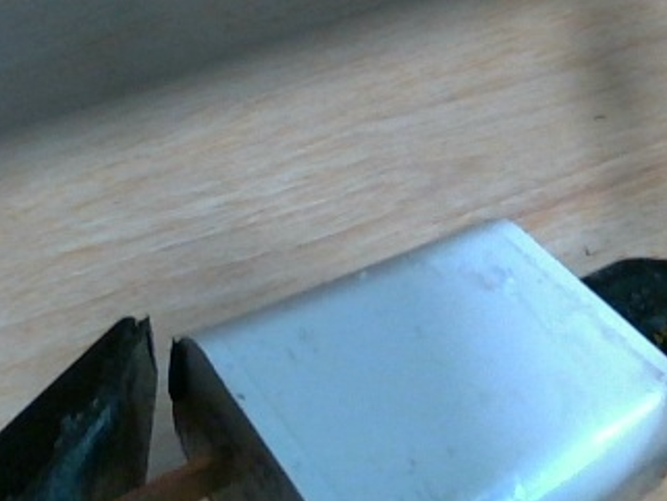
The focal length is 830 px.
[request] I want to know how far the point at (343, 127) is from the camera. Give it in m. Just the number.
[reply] 0.217
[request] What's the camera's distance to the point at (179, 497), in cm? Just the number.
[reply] 8.6
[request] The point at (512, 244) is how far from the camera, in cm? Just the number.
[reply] 10.4
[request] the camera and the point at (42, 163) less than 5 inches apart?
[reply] no
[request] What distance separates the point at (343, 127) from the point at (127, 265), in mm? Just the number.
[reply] 66
